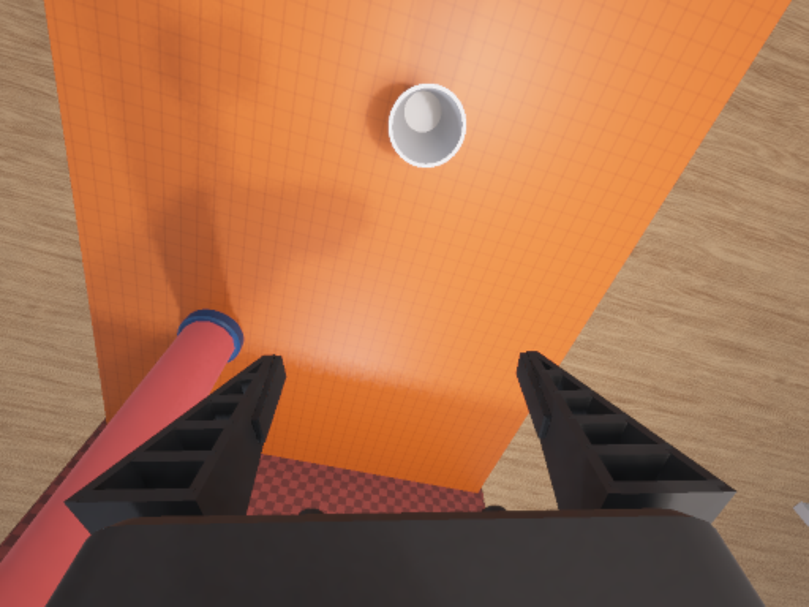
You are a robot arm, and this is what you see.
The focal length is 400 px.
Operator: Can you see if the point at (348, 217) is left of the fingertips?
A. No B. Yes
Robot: B.
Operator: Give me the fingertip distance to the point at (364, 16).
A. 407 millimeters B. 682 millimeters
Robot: A.
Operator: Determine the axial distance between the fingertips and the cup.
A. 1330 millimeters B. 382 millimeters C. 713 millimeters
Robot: B.
